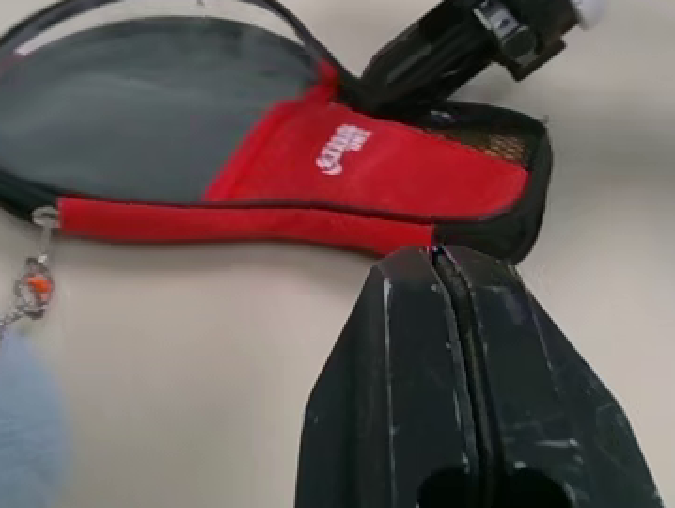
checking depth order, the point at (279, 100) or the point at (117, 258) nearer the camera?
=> the point at (117, 258)
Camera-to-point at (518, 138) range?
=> 337 mm
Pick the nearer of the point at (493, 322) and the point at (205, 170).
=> the point at (493, 322)
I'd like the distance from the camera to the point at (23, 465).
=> 208 mm
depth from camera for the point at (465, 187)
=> 310 mm
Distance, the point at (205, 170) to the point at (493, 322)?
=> 280 mm
